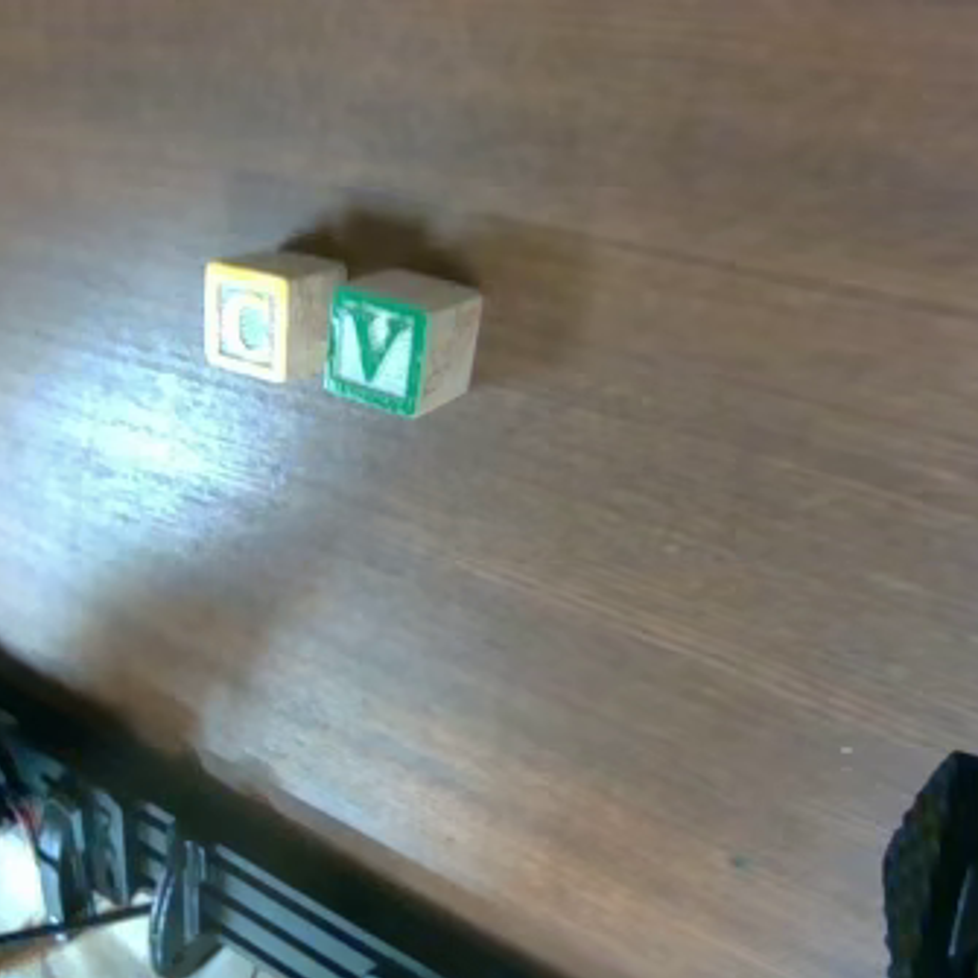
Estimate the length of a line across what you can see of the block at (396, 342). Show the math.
Physical size ≈ 3.8 cm
Opposite edges: (335, 332), (473, 355)
Size in the image = √((473 - 335)² + (355 - 332)²) = 140 px
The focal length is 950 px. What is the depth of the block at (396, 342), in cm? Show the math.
Distance = focal length · physical size / size in the image = 950 · 3.8 / 140 = 25.8 cm
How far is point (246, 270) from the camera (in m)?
0.265
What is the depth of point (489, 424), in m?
0.273
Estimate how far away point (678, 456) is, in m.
0.244
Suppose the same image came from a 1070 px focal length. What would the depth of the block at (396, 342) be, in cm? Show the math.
Distance = focal length · physical size / size in the image = 1070 · 3.8 / 140 = 29.0 cm
